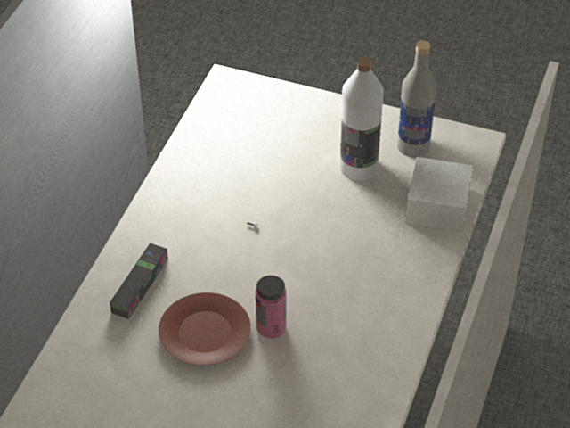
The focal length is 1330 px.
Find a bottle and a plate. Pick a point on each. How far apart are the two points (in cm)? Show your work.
Bottle: pixel (361, 123), depth ≈ 287.0 cm
Plate: pixel (204, 328), depth ≈ 270.4 cm
Offset in the image plane ≈ 53.9 cm
Depth offset = 287.0 - 270.4 = 16.6 cm
Distance = √(offset in the image plane² + depth offset²) = √(53.9² + 16.6²) = 56.4 cm
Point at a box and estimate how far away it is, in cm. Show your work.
Pixel: (439, 194)
Edge pixels: (433, 226), (444, 160)
Span in pixels = √((444 - 433)² + (226 - 160)²) = 67 px
Physical span ≈ 15.2 cm
Distance = focal length · physical span / span in pixels = 1330 · 15.2 / 67 = 301.7 cm
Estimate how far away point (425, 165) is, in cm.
292.4
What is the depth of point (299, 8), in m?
4.554
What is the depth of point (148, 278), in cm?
275.9
